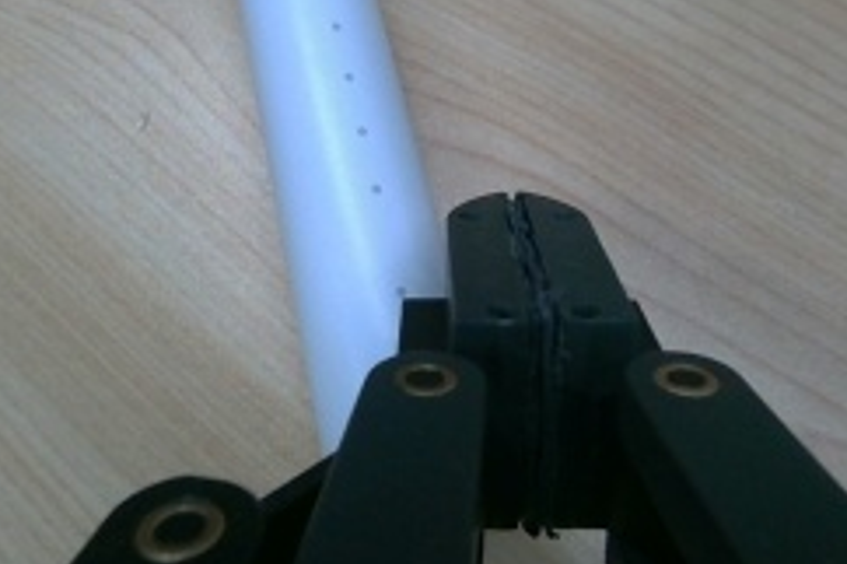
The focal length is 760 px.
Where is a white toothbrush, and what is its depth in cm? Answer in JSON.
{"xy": [362, 232], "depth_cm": 10.2}
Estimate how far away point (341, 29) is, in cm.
13.7
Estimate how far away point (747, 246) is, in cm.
13.3
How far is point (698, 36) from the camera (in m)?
0.149
